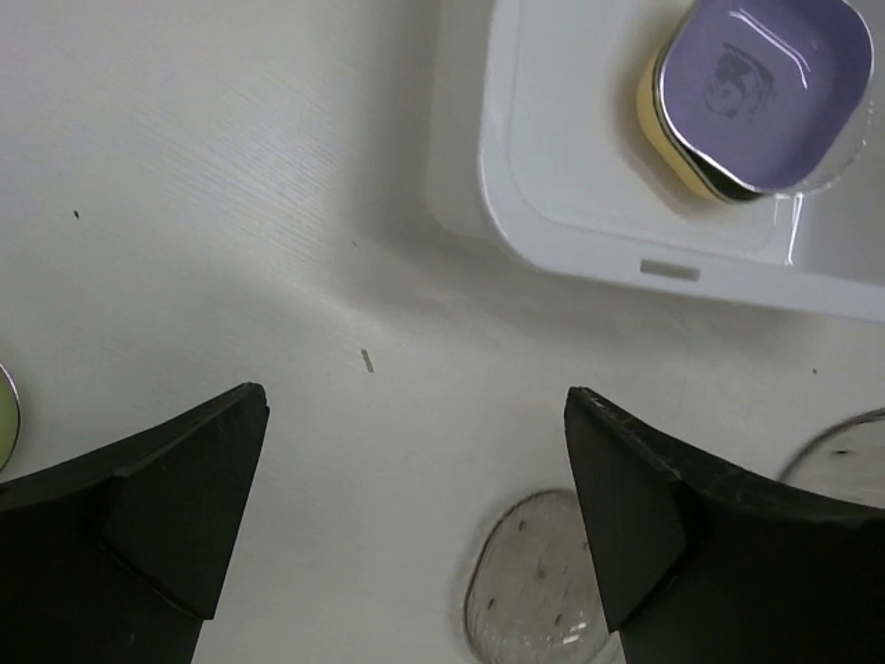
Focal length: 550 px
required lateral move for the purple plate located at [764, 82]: right
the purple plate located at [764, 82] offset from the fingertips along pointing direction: 31.3 centimetres
